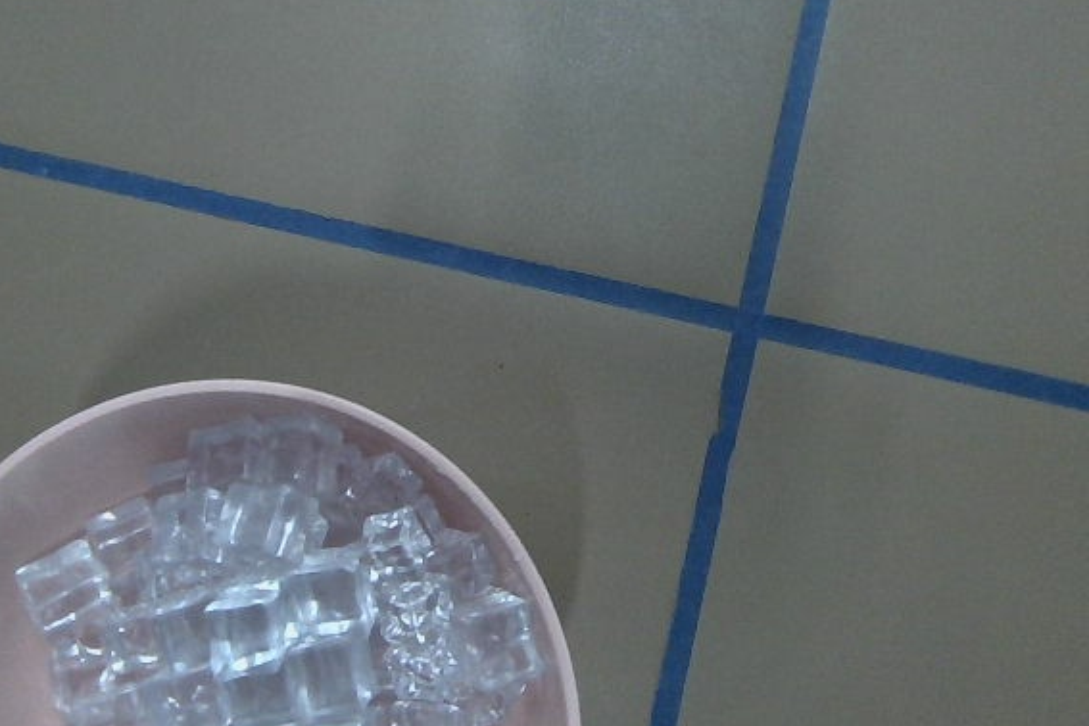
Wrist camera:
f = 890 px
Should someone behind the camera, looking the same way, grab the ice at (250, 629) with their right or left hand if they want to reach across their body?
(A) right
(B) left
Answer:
A
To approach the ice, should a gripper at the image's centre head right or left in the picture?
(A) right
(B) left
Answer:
B
